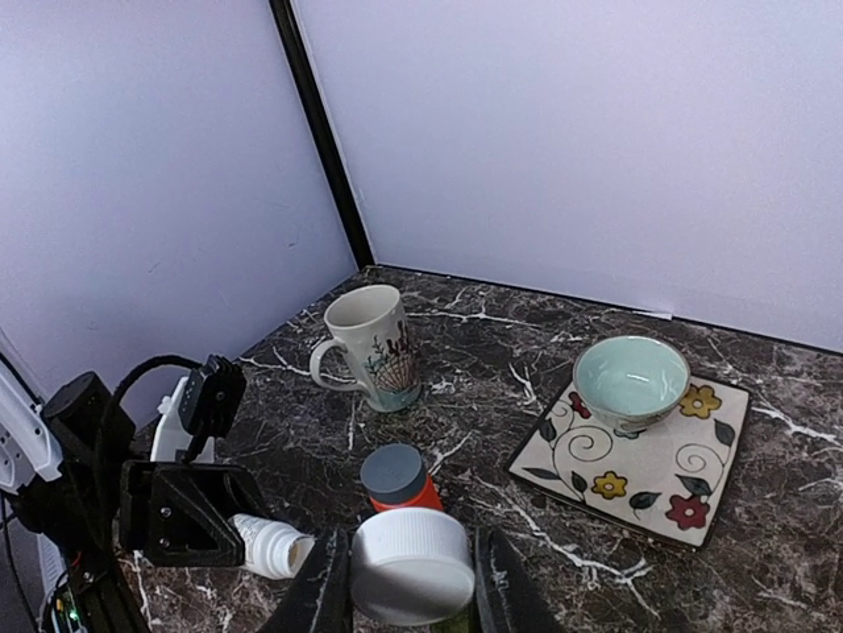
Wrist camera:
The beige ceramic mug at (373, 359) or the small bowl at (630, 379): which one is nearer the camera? The small bowl is in front.
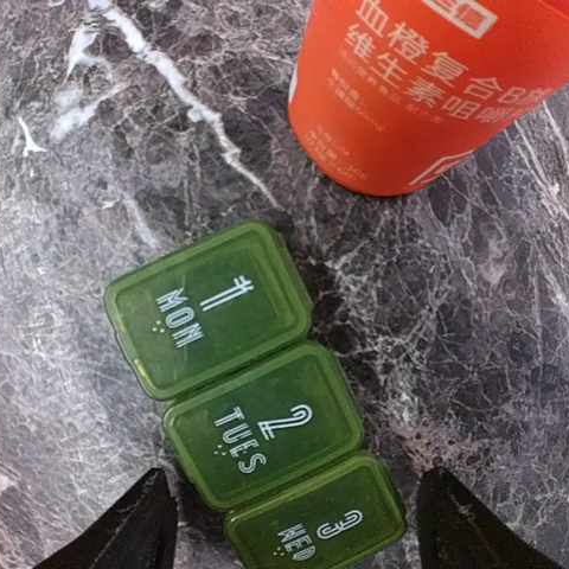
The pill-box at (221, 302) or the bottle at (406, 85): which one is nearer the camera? The bottle is in front.
